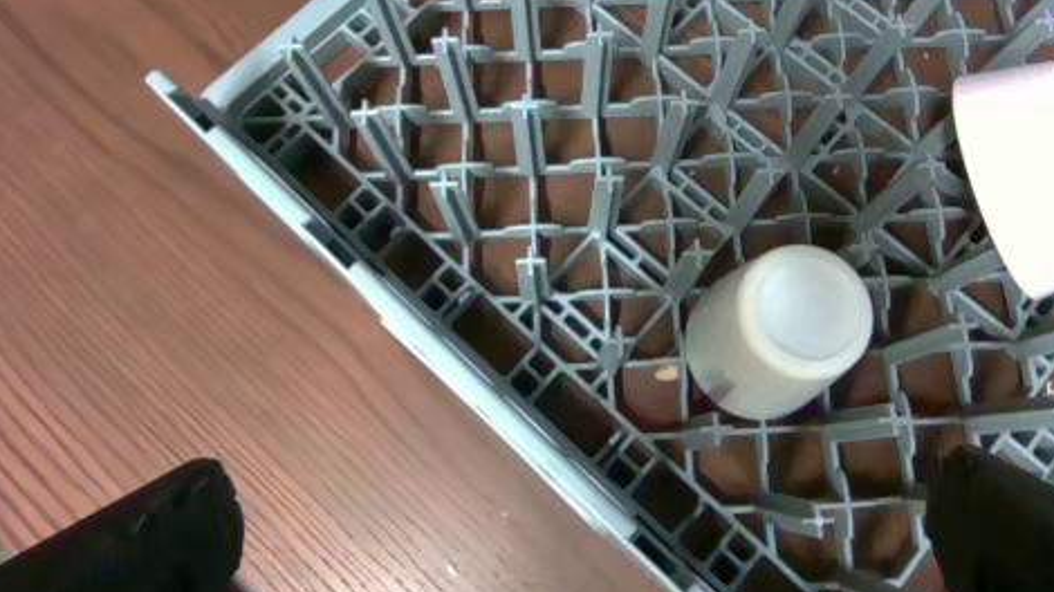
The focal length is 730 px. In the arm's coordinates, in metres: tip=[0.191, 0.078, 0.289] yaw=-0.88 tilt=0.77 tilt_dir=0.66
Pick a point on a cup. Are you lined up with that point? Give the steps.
Cup: at (781, 330)
Where the gripper would land if it went straight down: (554, 479)
Gap right in the picture ≈ 0.090 m
Gap up in the picture ≈ 0.058 m
Picture right, in the arm's axes = (cos(yaw), sin(yaw)) = (cos(-0.88), sin(-0.88)) = (0.637, -0.771)
Picture up, in the arm's axes = (-sin(yaw), cos(yaw)) = (0.771, 0.637)
Move = gap right * picture right + gap up * picture up = 0.090 * (0.637, -0.771) + 0.058 * (0.771, 0.637) = (0.102, -0.032) m
Target = tip + move = (0.191, 0.078) + (0.102, -0.032) = (0.293, 0.046) m
Length of the move = sqrt(0.102^2 + (-0.032)^2) = 0.107 m
Lined up (within 0.02 m)? 0.107 >= 0.02, so no
